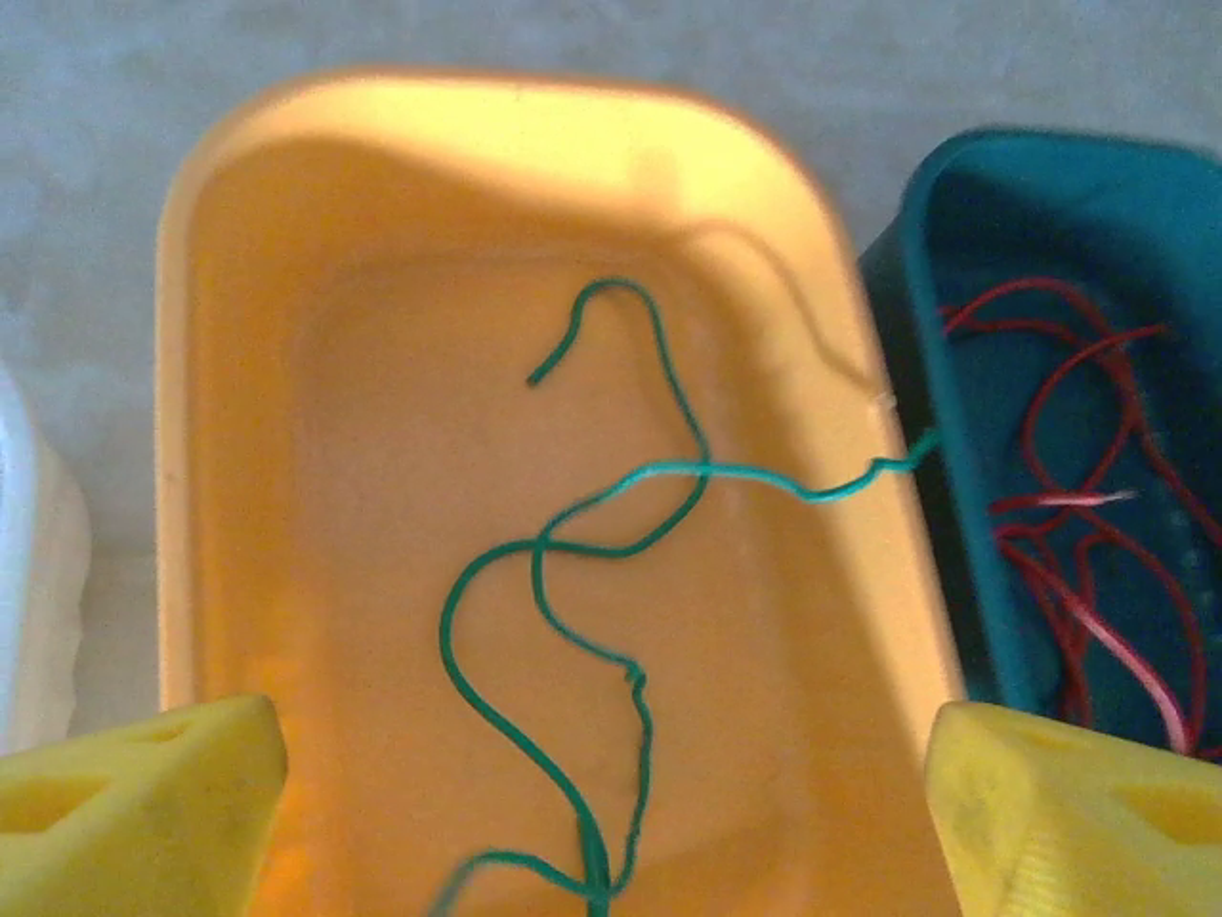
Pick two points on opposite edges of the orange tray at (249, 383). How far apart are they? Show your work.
Actual size ≈ 20.1 cm
Edges: (557, 85), (557, 870)
Size in pixels = 870 - 85 = 785 px
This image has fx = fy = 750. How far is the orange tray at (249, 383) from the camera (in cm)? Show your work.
Depth = focal length · actual size / size in pixels = 750 · 20.1 / 785 = 19.2 cm
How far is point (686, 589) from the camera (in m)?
0.227
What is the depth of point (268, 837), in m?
0.092
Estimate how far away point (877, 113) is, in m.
0.307
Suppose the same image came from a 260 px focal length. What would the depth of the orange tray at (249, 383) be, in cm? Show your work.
Depth = focal length · actual size / size in pixels = 260 · 20.1 / 785 = 6.7 cm
